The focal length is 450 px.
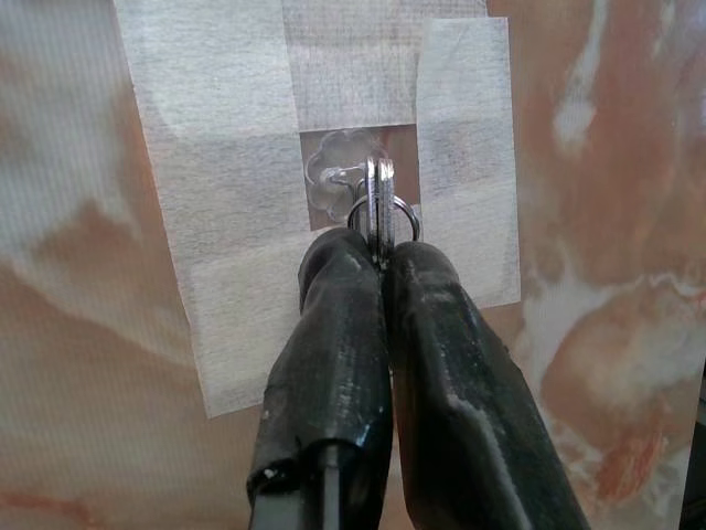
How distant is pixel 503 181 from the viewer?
0.434 feet

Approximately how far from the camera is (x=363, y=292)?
78 mm

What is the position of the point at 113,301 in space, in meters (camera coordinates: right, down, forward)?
(-0.053, 0.010, 0.101)

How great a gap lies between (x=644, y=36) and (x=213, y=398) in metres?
0.176

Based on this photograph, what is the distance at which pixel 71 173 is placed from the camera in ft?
0.305

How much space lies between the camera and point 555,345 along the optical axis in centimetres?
15.7

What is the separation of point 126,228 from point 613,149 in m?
0.153

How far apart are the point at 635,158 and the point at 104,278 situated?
172 millimetres

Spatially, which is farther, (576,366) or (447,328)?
(576,366)

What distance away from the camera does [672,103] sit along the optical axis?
6.13 inches

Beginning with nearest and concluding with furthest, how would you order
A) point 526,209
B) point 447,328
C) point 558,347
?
point 447,328, point 526,209, point 558,347

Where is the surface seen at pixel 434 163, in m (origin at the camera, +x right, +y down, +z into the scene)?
(0.024, -0.026, 0.122)

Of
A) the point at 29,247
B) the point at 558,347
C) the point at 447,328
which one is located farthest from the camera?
the point at 558,347

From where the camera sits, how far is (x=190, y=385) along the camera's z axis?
111 mm

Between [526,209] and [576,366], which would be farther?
[576,366]

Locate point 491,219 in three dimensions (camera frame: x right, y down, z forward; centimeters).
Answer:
(4.4, -1.2, 13.3)

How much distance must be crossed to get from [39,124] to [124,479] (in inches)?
3.38

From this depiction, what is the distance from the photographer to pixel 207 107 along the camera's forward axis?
0.323ft

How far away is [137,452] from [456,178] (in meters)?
0.111

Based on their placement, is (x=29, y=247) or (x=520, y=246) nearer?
(x=29, y=247)

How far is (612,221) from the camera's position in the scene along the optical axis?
156 millimetres

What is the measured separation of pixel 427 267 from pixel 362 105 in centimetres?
4.7

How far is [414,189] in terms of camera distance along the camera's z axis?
12.1 centimetres
